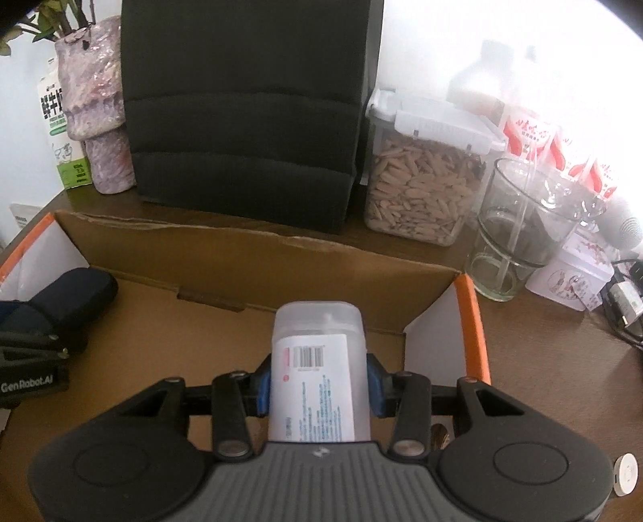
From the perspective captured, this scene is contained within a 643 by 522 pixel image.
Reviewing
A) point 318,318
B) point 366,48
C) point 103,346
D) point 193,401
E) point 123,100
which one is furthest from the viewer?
point 123,100

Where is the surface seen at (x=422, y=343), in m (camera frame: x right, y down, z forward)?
(0.063, 0.033, 0.178)

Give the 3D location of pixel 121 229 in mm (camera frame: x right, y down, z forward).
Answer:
(-145, -44, 178)

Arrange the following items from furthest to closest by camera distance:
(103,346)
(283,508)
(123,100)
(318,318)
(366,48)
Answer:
1. (123,100)
2. (103,346)
3. (366,48)
4. (318,318)
5. (283,508)

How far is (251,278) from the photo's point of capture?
190 millimetres

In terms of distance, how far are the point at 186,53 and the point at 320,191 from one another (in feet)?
0.611

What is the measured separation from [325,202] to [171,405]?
8.85 inches

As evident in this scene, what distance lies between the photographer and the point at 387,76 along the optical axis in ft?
0.848

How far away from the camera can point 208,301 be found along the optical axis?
21.2cm

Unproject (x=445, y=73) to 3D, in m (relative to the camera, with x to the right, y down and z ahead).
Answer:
(0.132, -0.232, 0.238)

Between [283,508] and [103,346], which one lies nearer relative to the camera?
[283,508]

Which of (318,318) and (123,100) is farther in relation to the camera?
(123,100)

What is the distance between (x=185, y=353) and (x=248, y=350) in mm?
46

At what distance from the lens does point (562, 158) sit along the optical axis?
21.1 centimetres

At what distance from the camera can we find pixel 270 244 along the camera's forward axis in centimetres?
16.7

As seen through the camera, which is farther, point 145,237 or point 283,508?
point 145,237

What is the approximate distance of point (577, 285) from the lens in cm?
22.1

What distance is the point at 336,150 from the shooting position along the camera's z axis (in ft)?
0.732

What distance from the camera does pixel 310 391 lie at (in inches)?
4.00

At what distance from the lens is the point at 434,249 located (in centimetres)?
27.9

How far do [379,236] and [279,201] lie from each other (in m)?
0.103

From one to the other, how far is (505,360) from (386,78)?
0.990 ft

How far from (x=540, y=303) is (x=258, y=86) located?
0.329 m
